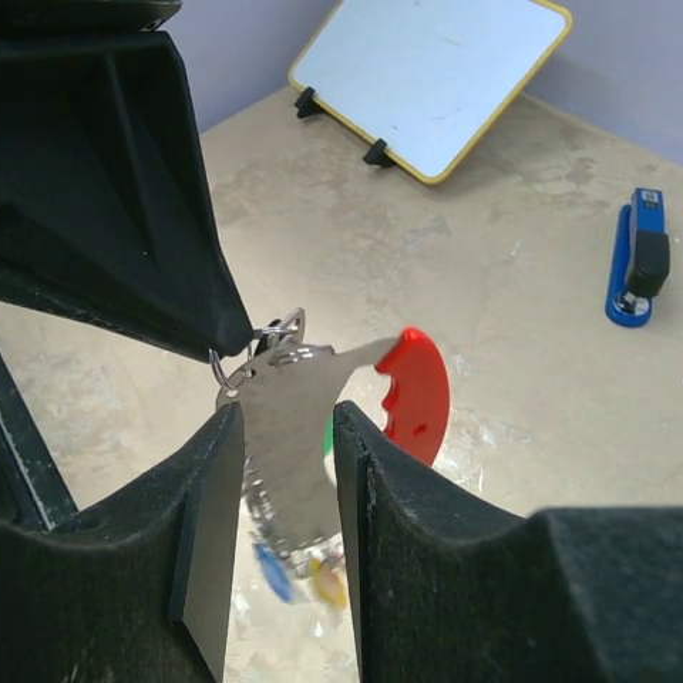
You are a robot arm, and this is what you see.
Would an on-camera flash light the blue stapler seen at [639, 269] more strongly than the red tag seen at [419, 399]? no
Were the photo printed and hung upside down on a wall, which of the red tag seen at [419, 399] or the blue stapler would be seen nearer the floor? the blue stapler
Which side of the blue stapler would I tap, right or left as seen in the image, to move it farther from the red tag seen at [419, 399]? left
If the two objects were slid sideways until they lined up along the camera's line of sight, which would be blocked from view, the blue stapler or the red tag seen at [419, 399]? the blue stapler
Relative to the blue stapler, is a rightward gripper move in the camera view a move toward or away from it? toward
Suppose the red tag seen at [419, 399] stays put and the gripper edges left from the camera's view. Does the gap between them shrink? no
